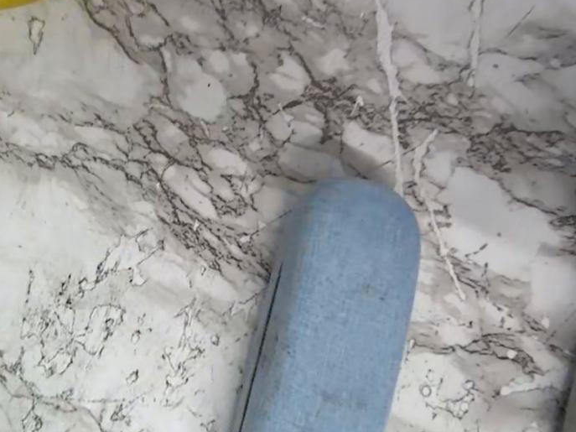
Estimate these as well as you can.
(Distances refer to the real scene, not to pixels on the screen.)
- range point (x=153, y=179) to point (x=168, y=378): 3.3 inches
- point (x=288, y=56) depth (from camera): 10.9 inches
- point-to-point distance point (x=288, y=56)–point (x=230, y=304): 4.5 inches
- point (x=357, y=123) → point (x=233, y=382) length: 5.1 inches
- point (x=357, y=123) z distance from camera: 11.3 inches
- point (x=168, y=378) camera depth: 9.8 inches
